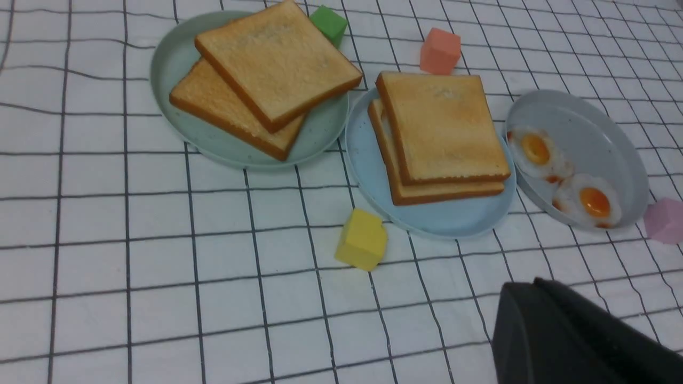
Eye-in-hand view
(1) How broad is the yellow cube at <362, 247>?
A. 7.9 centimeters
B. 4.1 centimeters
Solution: B
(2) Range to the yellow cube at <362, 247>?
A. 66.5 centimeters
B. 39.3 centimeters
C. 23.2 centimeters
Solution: B
